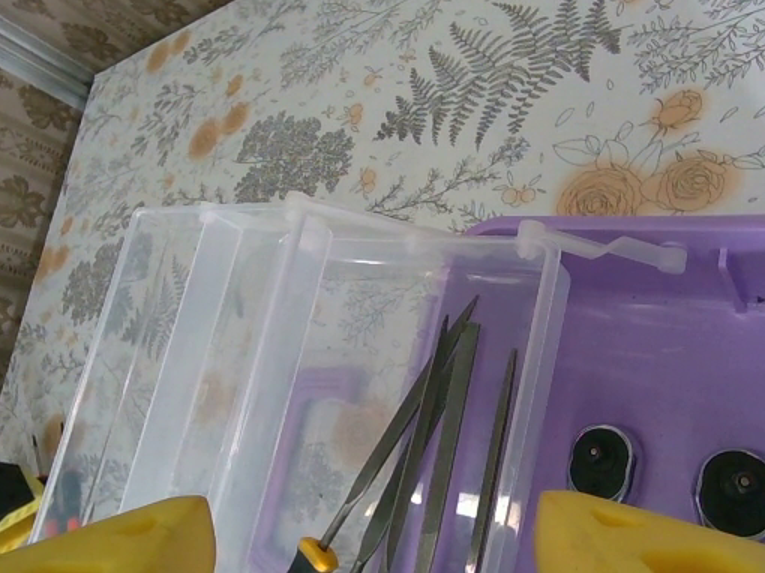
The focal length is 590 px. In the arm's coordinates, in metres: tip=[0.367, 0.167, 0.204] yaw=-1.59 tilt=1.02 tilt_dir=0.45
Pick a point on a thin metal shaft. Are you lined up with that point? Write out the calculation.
Thin metal shaft: at (398, 426)
Spot straight below the gripper: (654, 539)
Error right in the picture ≈ -0.068 m
Error up in the picture ≈ 0.043 m
Picture right, in the arm's axes = (cos(yaw), sin(yaw)) = (cos(-1.59), sin(-1.59)) = (-0.019, -1.000)
Picture up, in the arm's axes = (-sin(yaw), cos(yaw)) = (1.000, -0.019)
Move = error right · picture right + error up · picture up = -0.068 · (-0.019, -1.000) + 0.043 · (1.000, -0.019) = (0.044, 0.067) m
Goal = tip + move = (0.367, 0.167) + (0.044, 0.067) = (0.411, 0.234) m
Length of the move = √(0.044² + 0.067²) = 0.080 m
Lined up (within 0.02 m)? 0.080 ≥ 0.02, so no
